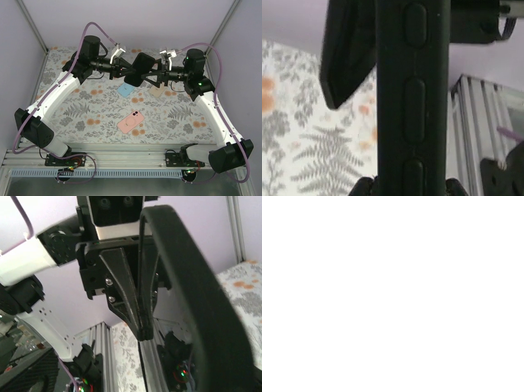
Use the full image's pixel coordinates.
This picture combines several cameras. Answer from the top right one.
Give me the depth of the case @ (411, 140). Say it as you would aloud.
Seventy millimetres
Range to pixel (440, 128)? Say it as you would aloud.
Sixty-nine millimetres
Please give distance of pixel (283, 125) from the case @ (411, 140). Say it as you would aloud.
Five hundred forty-two millimetres
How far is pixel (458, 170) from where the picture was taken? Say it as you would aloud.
Six hundred thirty-seven millimetres
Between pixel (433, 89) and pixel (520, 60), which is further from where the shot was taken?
Pixel (520, 60)
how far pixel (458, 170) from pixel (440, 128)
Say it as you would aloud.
Five hundred eighty-five millimetres
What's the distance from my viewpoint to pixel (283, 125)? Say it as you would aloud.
Five hundred eighty-six millimetres
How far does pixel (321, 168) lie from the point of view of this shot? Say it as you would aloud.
Five hundred fifty-six millimetres
